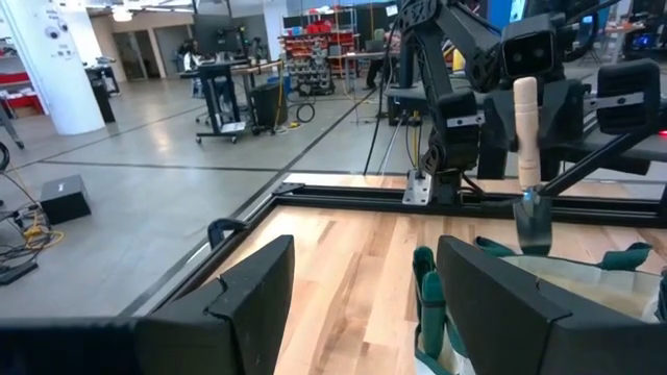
### What move in the gripper's own frame would carry the fingertips to the handle at (526, 116) (centimeters)? Roughly is fine. Answer in JSON. Count right and down and forward as positive.
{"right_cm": 15, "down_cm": -2, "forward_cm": 19}

### Distance from the jaw tips to the bag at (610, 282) along the approach axis (centimeters)? Roughly is fine. Answer in JSON.
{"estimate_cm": 16}

### Seen from my wrist camera, is the bag above or below my line, and how far (centimeters)? Roughly is fine. Answer in JSON. Use signs: + is down.
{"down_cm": 12}

### Align with the bag: left or right? Answer in JSON.
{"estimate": "right"}

